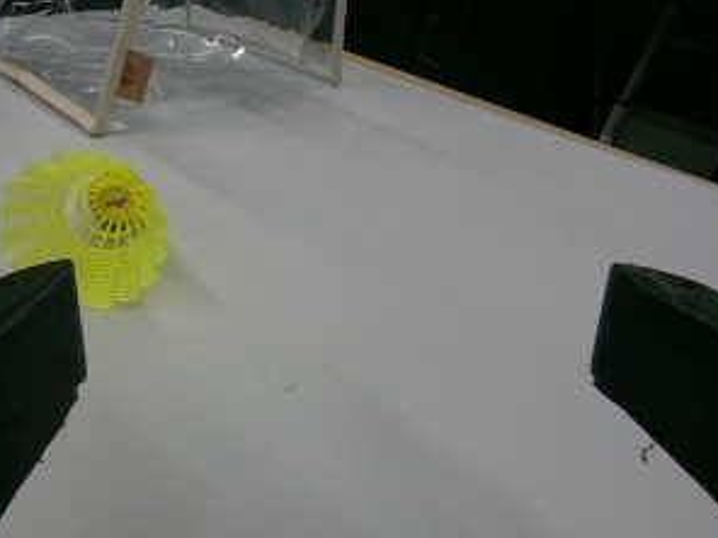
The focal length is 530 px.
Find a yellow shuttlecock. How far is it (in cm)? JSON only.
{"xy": [81, 216], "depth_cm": 24.0}
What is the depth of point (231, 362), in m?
0.204
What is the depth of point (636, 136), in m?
1.508
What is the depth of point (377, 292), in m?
0.250
